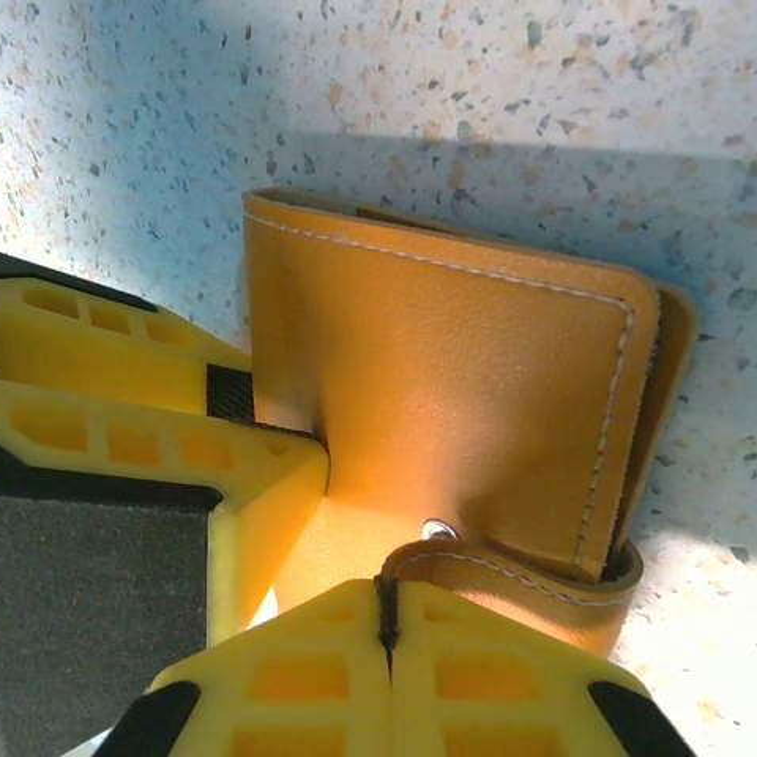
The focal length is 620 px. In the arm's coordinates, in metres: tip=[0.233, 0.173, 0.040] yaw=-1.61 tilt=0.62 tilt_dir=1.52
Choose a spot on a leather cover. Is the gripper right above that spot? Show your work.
Leather cover: at (466, 369)
Spot straight below the gripper: (427, 575)
Error right in the picture ≈ 0.002 m
Error up in the picture ≈ 0.034 m
Picture right, in the arm's axes = (cos(yaw), sin(yaw)) = (cos(-1.61), sin(-1.61)) = (-0.039, -0.999)
Picture up, in the arm's axes = (-sin(yaw), cos(yaw)) = (0.999, -0.039)
Move = error right * picture right + error up * picture up = 0.002 * (-0.039, -0.999) + 0.034 * (0.999, -0.039) = (0.034, -0.003) m
New position = tip + move = (0.233, 0.173) + (0.034, -0.003) = (0.267, 0.170) m
Length of the move = sqrt(0.034^2 + (-0.003)^2) = 0.034 m
Lined up (within 0.02 m)? 0.034 >= 0.02, so no
